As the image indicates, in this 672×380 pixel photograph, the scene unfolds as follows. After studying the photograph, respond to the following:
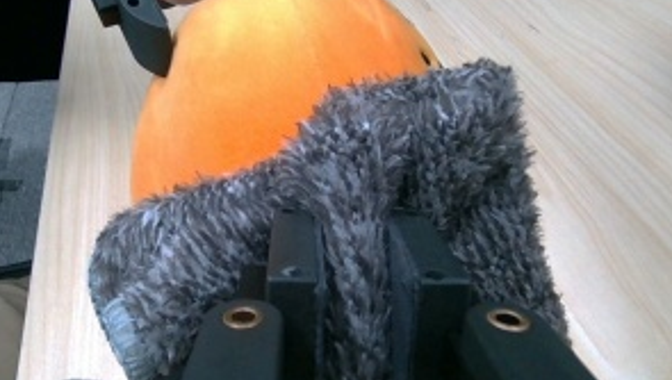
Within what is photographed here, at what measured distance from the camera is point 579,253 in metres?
0.235

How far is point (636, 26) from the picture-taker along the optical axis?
375mm

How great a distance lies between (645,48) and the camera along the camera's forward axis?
35.4 cm

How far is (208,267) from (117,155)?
0.234 metres

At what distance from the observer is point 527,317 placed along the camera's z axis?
0.072 meters

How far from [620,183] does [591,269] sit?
63 millimetres

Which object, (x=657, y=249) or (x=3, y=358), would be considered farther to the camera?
(x=3, y=358)

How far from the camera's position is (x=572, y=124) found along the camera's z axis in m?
0.300

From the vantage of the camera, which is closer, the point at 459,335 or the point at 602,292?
the point at 459,335

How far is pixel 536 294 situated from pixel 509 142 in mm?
30

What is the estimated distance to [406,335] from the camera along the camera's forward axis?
7.6 centimetres

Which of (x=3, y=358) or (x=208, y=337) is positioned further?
(x=3, y=358)

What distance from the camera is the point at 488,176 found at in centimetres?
9.6

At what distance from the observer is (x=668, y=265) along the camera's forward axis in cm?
23.0

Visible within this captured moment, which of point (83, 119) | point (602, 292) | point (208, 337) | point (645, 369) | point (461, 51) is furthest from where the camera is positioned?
point (461, 51)

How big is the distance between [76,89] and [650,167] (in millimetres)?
362

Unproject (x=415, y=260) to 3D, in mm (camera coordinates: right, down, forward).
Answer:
(12, 11, 77)

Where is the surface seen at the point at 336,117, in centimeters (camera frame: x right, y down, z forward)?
(0.0, -1.4, 9.5)

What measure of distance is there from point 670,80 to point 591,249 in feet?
0.525

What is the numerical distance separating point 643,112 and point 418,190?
10.64 inches

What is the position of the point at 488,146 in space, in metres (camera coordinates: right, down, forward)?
(0.028, -0.008, 0.095)

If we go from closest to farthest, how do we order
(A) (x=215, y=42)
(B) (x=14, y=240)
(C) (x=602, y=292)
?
(A) (x=215, y=42) → (C) (x=602, y=292) → (B) (x=14, y=240)

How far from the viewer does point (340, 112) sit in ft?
0.312
